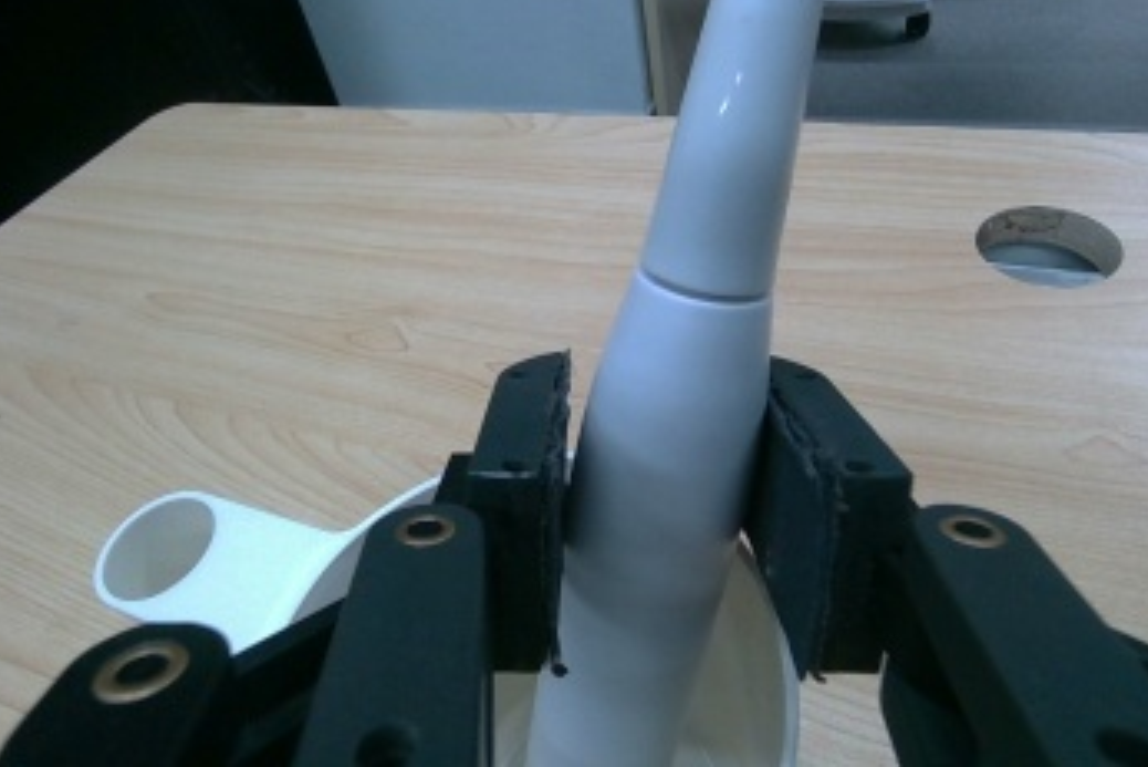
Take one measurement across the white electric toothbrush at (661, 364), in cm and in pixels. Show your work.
True size ≈ 2.0 cm
Opposite edges: (604, 353), (763, 386)
Size in the image = √((763 - 604)² + (386 - 353)²) = 162 px
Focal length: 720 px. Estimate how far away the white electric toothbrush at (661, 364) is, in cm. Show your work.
Depth = focal length × true size / size in the image = 720 × 2.0 / 162 = 8.9 cm
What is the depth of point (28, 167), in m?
1.158
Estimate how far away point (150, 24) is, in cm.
125.1
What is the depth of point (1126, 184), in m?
0.291
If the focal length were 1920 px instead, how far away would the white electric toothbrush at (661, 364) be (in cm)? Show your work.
Depth = focal length × true size / size in the image = 1920 × 2.0 / 162 = 23.7 cm
